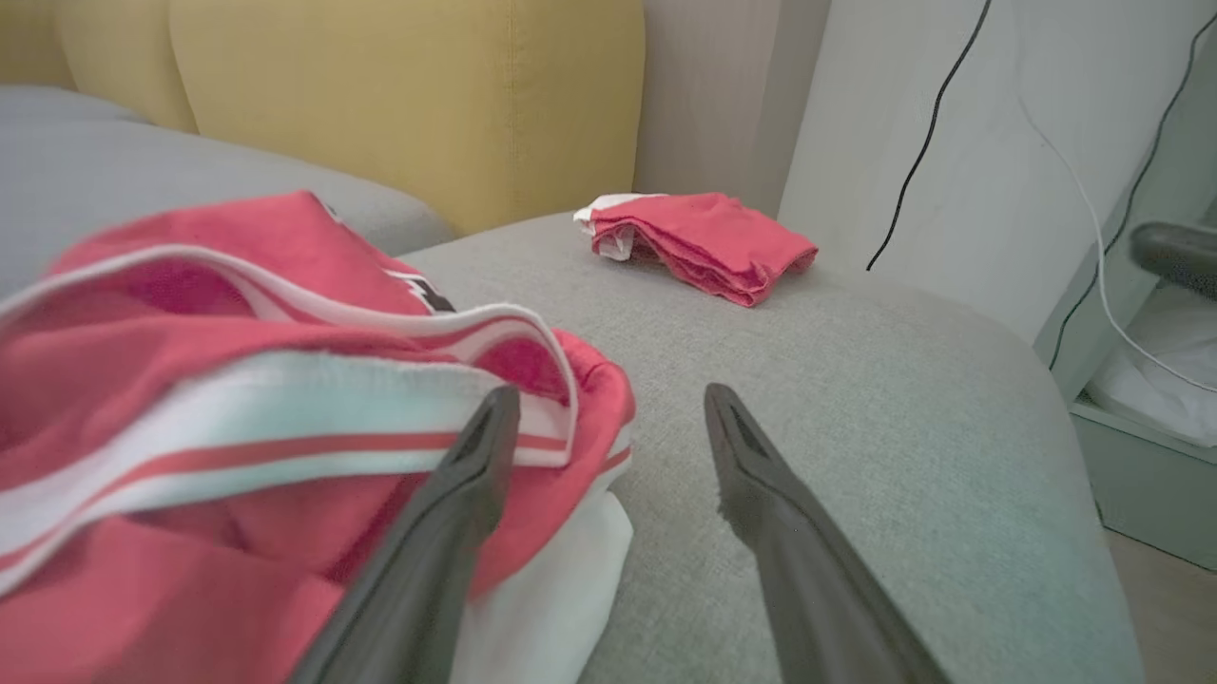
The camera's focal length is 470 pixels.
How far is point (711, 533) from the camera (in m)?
0.153
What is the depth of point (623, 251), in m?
0.339
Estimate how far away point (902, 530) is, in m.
0.168
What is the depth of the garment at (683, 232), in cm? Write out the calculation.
Actual size ≈ 15.1 cm
Opposite edges: (595, 201), (787, 269)
Size in pixels = sqrt((787 - 595)^2 + (269 - 201)^2) = 204 px
Depth = focal length * actual size / size in pixels = 470 * 15.1 / 204 = 34.8 cm
